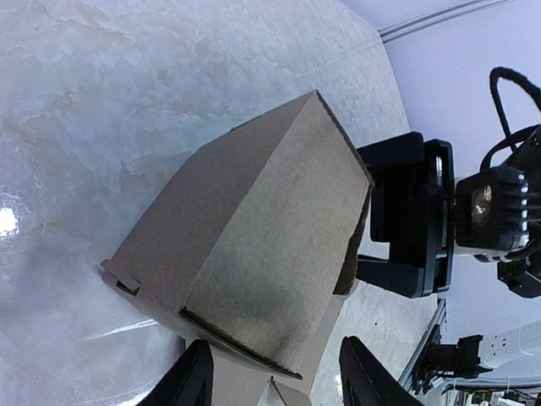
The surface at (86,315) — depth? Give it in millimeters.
approx. 135 millimetres
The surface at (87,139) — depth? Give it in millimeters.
approx. 150 millimetres
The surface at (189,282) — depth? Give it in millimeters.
approx. 88 millimetres
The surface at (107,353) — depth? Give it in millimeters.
approx. 139 millimetres
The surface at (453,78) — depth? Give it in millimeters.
approx. 602 millimetres
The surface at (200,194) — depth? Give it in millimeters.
approx. 131 millimetres
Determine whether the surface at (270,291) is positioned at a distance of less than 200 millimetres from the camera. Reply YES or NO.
YES
